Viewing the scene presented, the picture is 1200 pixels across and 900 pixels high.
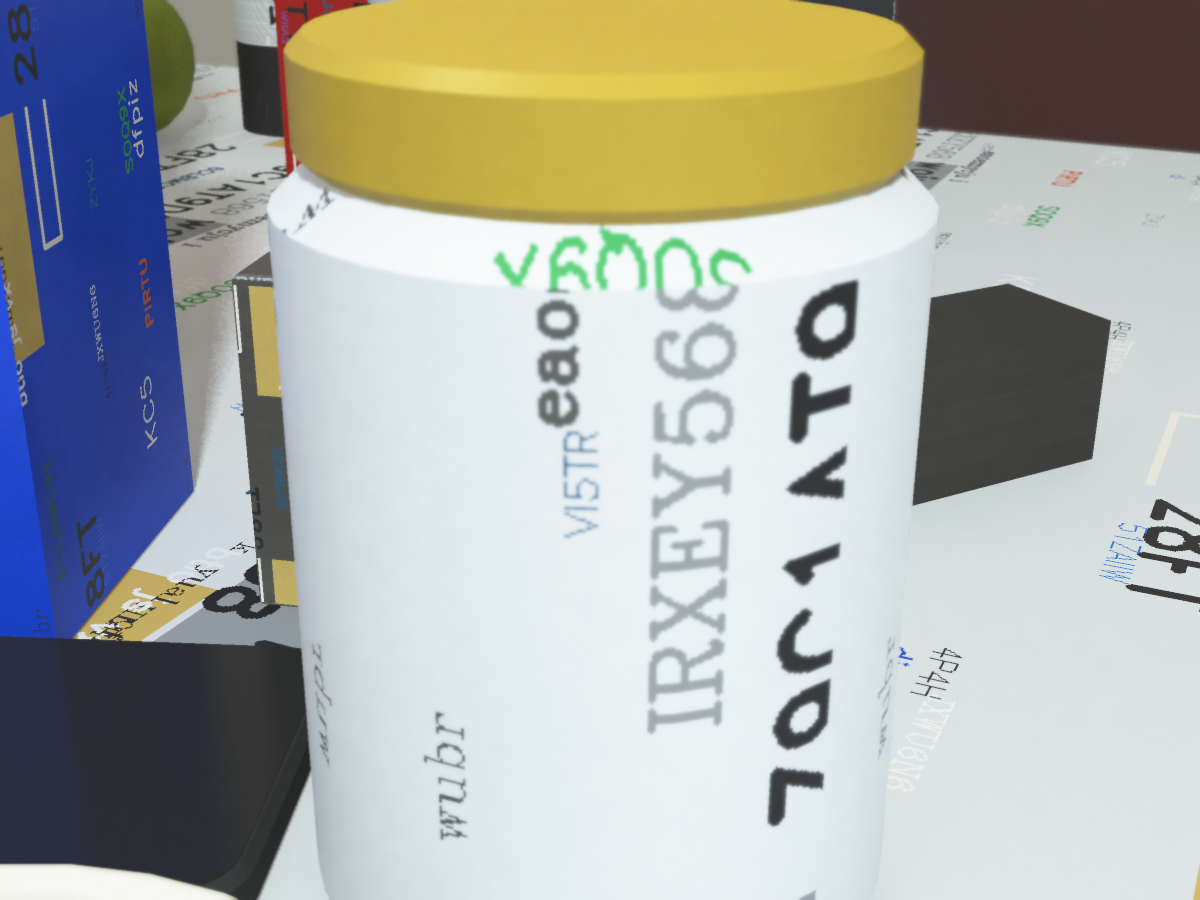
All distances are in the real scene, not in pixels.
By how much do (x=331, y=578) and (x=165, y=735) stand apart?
76 millimetres

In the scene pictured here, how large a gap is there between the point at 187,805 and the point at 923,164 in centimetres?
50.6

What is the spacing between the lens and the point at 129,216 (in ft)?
1.001

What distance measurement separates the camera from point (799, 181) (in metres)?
0.159

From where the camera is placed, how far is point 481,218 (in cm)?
15.9

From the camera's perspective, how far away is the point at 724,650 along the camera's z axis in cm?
17.3

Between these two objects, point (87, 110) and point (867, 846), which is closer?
point (867, 846)

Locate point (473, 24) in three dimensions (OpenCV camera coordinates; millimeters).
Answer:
(-15, -50, 184)

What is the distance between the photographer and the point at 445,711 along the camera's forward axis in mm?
178

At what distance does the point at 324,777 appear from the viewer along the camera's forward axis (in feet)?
0.662

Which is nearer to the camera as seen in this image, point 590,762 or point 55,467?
point 590,762

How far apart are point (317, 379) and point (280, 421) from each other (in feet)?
0.370

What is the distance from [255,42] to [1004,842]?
1.839ft

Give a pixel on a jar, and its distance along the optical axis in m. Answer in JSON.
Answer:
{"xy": [601, 441], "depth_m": 0.160}

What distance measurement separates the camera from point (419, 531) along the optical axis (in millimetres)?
170

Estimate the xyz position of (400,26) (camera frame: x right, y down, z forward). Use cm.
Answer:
(-2.3, -4.9, 18.2)

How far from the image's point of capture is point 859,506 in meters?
0.177
